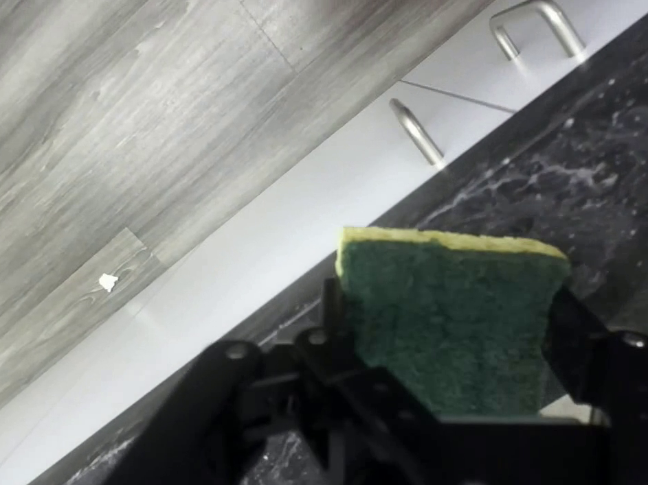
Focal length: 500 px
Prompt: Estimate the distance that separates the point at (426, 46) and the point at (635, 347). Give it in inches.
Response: Just about 38.8 inches.

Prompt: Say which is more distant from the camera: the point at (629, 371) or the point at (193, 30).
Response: It would be the point at (193, 30).

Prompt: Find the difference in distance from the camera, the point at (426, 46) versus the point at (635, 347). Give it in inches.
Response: The point at (426, 46) is farther by 34.8 inches.

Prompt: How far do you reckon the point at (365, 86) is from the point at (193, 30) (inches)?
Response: About 14.2 inches apart.

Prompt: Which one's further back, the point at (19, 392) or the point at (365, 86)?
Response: The farther one is the point at (19, 392).

